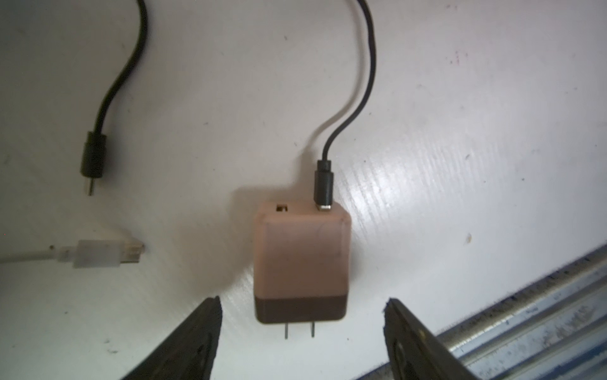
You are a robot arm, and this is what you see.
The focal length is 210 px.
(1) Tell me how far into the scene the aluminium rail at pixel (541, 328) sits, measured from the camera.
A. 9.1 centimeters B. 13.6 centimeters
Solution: B
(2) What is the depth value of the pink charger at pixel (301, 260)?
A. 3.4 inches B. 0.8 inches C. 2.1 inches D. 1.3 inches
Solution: A
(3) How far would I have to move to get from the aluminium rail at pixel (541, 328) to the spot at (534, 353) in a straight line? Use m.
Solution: 0.019 meters
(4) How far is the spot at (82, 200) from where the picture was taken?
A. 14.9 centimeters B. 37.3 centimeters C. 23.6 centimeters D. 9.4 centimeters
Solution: D
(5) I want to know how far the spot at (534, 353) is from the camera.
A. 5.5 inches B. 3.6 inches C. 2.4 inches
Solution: A
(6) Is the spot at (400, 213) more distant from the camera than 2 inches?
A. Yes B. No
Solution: A
